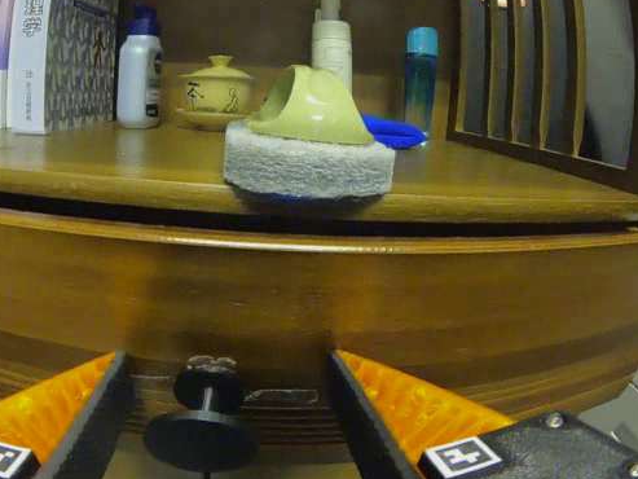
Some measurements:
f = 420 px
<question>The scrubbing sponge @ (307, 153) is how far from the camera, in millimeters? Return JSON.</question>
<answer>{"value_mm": 160}</answer>
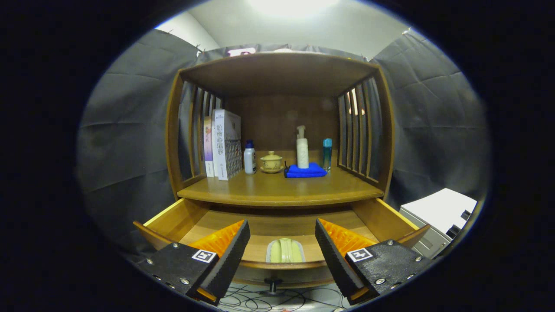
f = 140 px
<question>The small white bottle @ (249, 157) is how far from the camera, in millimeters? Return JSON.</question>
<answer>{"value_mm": 478}</answer>
